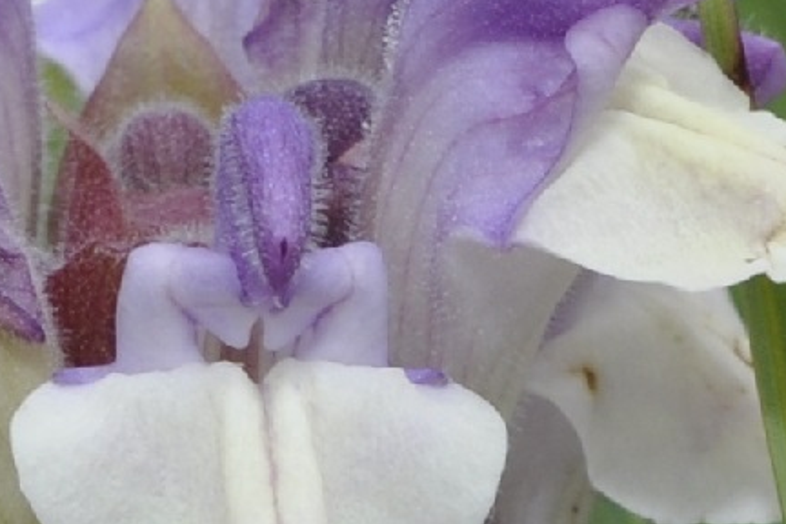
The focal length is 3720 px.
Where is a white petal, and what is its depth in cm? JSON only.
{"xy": [259, 503], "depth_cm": 9.7}
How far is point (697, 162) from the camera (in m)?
0.105
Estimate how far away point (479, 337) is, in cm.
11.0
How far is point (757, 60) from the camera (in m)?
0.115
